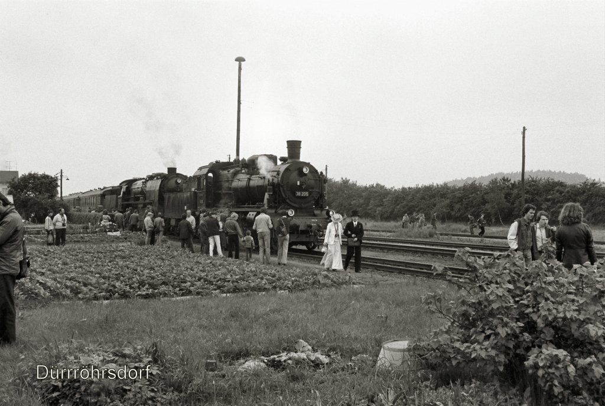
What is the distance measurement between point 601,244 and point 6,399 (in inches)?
925

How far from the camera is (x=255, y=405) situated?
437 centimetres

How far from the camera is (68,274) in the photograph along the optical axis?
37.2 ft

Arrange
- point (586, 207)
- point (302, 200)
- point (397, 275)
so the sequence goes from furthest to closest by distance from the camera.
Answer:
point (586, 207)
point (302, 200)
point (397, 275)

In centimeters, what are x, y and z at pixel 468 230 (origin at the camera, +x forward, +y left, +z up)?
(3597, -1140, -191)

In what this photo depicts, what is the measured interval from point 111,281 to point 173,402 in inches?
262

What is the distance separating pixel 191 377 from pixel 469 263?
278 centimetres

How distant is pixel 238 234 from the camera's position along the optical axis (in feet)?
55.4

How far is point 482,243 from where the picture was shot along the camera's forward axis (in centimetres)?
2431

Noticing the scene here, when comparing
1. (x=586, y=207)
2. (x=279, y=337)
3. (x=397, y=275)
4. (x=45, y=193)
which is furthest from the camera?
(x=45, y=193)

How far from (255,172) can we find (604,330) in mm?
17759

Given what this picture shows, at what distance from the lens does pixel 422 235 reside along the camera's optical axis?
97.2 feet

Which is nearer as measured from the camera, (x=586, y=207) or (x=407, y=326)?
(x=407, y=326)

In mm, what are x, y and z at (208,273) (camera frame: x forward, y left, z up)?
(11648, 2099, -1579)

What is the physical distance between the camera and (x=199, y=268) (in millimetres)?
12555

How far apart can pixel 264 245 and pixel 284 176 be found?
3915mm

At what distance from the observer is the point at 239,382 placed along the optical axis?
482 centimetres

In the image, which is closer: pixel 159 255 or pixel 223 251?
pixel 159 255

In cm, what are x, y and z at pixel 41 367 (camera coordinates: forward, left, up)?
(461, 230, -145)

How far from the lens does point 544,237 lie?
10.1 m

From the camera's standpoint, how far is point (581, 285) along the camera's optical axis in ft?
15.3

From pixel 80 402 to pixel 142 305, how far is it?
14.3 ft

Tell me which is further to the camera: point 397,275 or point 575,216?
point 397,275
